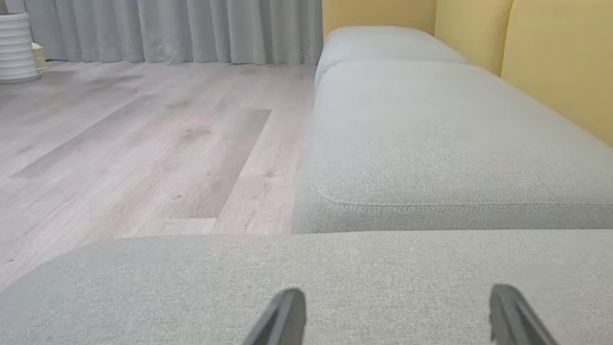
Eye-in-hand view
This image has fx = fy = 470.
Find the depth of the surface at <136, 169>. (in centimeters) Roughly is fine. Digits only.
173

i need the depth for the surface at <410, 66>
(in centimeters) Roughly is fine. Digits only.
140

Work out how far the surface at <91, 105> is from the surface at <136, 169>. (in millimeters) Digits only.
1047

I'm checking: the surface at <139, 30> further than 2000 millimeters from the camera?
Yes.

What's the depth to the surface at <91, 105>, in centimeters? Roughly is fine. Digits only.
261

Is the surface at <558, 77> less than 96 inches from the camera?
Yes.

